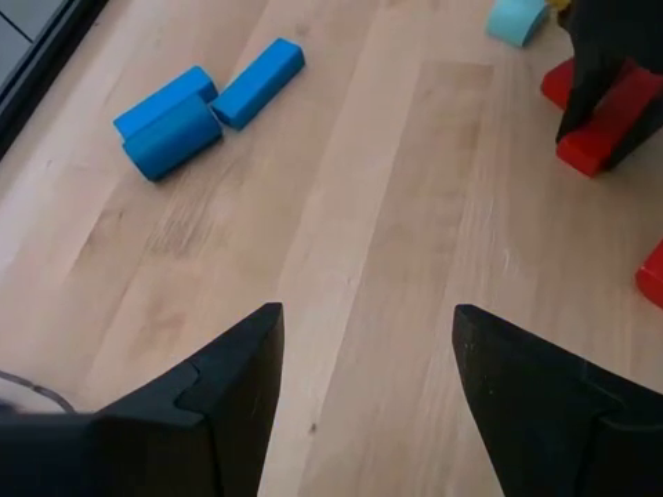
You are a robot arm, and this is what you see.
- How far does the table located at <489, 207> lie from the point of view of this shot (m)? Digits only.
= 0.262
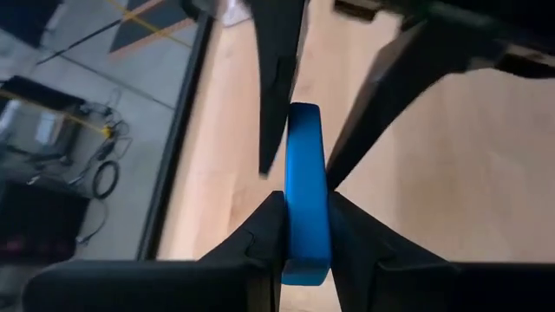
- How far does the blue block located at <305, 186> lie from the point of view of this shot (m)? Digits only.
= 0.096
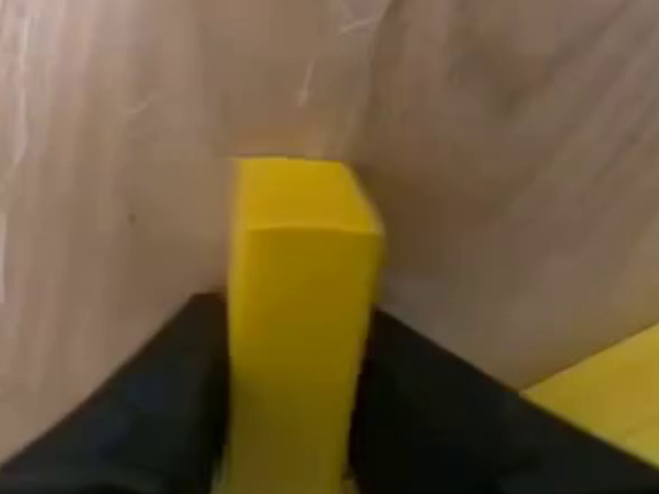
- How far does the point at <92, 415> lie from the point of view of this shot (m)? Digits only.
= 0.067
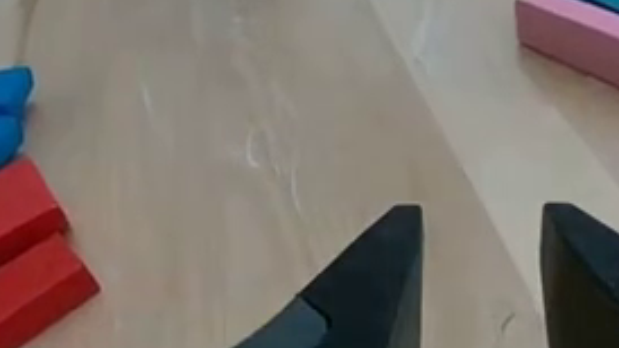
- How far does the point at <532, 21> lie from the point of view of this shot (m)? Digits only.
= 0.303
